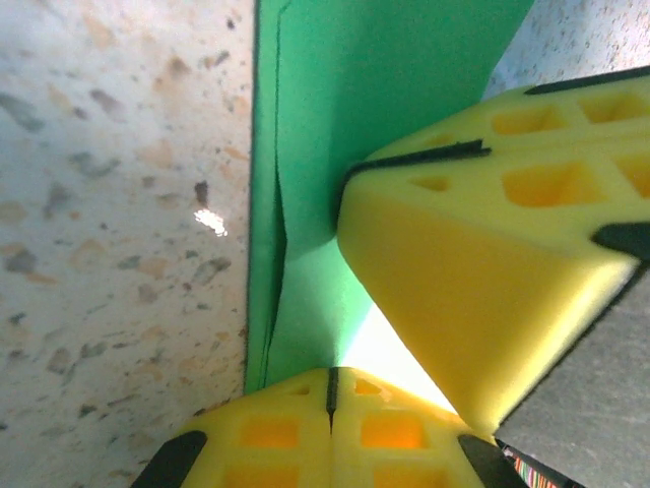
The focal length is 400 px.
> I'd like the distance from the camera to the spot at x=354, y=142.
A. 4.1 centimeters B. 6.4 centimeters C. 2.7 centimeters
B
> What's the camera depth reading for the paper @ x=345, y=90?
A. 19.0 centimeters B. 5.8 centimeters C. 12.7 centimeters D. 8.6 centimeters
B
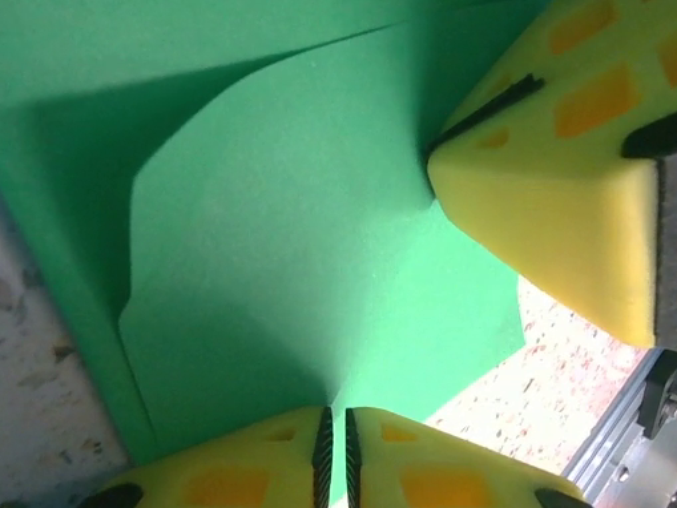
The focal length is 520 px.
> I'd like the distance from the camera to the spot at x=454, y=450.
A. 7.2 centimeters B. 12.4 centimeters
A
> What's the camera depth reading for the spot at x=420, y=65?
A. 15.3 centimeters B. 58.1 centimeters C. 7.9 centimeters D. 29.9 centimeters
C
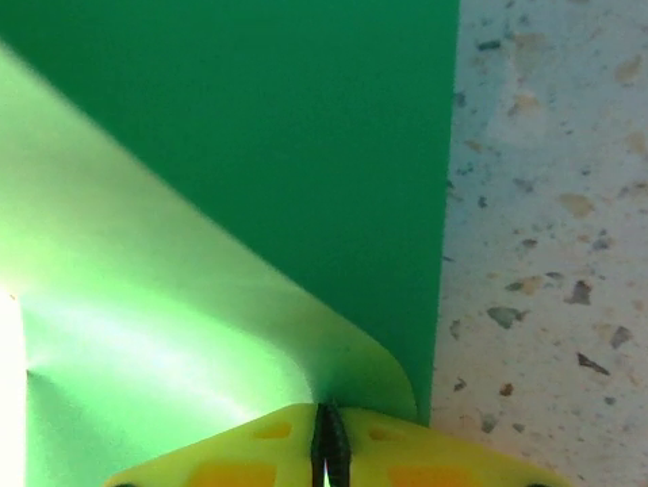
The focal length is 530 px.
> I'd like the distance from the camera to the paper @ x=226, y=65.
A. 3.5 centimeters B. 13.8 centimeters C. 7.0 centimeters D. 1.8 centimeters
C
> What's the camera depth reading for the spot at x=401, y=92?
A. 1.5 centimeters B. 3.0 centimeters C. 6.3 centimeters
C
